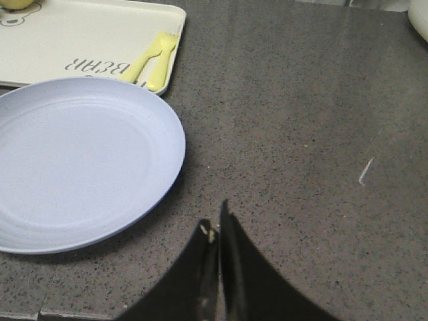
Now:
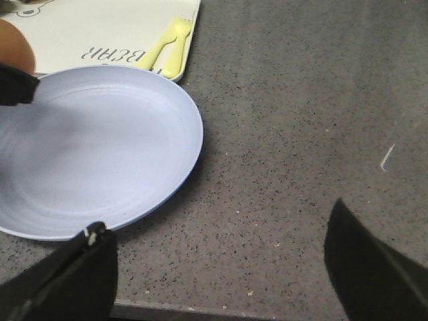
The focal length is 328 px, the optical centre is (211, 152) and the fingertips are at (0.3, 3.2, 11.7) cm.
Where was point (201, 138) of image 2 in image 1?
[183, 151]
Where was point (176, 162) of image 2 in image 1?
[158, 175]
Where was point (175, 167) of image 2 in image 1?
[157, 180]
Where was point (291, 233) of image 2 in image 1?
[270, 247]
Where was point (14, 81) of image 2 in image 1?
out of view
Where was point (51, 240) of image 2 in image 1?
[27, 253]
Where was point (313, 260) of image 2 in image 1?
[291, 273]
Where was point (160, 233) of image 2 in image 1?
[139, 247]
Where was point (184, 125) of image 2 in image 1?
[166, 138]
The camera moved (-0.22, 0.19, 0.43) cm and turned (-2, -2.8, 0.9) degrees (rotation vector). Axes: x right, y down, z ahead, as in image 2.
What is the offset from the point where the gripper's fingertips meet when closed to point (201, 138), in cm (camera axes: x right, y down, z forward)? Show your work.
In image 1: (183, 151)
Lens distortion: small
Without the rotation = (183, 151) rotated by (2, 2.8, -0.9) degrees = (199, 140)
Shift in x = 199 - 201 = -2 px, too small to triangulate
Estimated depth ≈ 32.3 cm
Right of the camera = (x - centre x) · depth / focal length = (201 - 211) · 32.3 / 328 = -1.0 cm
Down from the camera = (y - centre y) · depth / focal length = (138 - 152) · 32.3 / 328 = -1.4 cm
From the fingertips = (right, down, depth) - fingertips = (-1.0, -1.4, 32.3) - (0.3, 3.2, 11.7) = (-1.3, -4.6, 20.6) cm
Would closing now pinch that exact spot? no
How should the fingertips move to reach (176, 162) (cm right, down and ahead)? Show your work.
In image 1: (158, 175)
Lens distortion: small
Without the rotation = (158, 175) rotated by (2, 2.8, -0.9) degrees = (175, 164)
Shift in y = 164 - 162 = 2 px, too small to triangulate
Estimated depth ≈ 33.0 cm
Right of the camera = (x - centre x) · depth / focal length = (176 - 211) · 33.0 / 328 = -3.5 cm
Down from the camera = (y - centre y) · depth / focal length = (162 - 152) · 33.0 / 328 = 1.0 cm
From the fingertips = (right, down, depth) - fingertips = (-3.5, 1.0, 33.0) - (0.3, 3.2, 11.7) = (-3.8, -2.2, 21.3) cm
Would closing now pinch that exact spot? no
